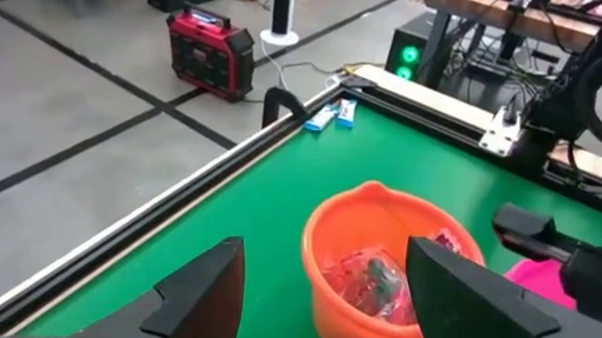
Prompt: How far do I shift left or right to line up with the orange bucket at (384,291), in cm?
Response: Roughly 7.7 centimetres right for the orange bucket at (384,291).

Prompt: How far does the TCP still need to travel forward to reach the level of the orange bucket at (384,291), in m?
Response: Around 0.241 metres forward.

